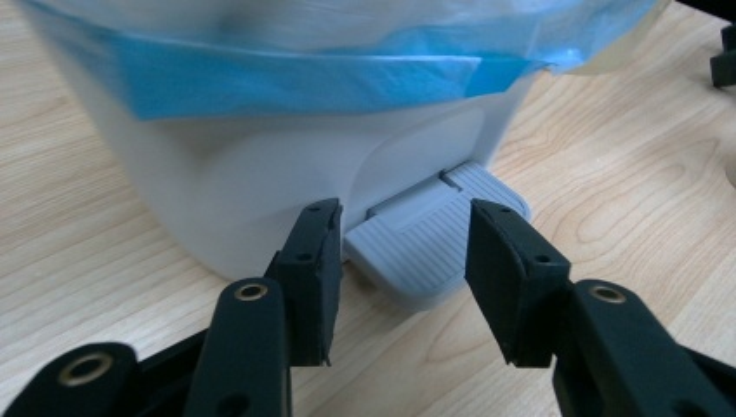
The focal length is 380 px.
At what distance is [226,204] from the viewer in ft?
0.33

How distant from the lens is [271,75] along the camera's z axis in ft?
0.21

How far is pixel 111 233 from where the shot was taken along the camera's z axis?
0.513 feet

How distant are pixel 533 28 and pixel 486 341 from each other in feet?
0.35

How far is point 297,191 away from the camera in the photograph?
8.6cm

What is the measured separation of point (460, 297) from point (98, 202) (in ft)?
0.53

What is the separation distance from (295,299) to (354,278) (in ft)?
0.27

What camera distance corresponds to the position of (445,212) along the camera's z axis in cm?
14.3

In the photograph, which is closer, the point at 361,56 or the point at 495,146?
the point at 361,56

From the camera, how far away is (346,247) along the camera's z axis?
13.5 cm

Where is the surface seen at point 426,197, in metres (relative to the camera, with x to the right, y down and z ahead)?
(0.023, -0.005, 0.147)

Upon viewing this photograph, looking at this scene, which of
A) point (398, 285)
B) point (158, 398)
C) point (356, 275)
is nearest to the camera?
point (158, 398)

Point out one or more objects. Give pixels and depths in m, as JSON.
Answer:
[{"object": "pedal", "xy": [417, 249], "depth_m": 0.131}, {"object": "liner", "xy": [297, 79], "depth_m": 0.068}]

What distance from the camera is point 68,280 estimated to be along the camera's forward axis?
0.14 meters

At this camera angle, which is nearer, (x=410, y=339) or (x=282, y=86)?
(x=282, y=86)

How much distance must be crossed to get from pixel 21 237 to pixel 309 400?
5.30 inches

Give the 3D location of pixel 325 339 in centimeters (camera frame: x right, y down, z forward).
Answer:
(-0.9, 2.7, 7.7)

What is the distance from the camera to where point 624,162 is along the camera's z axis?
0.713 ft
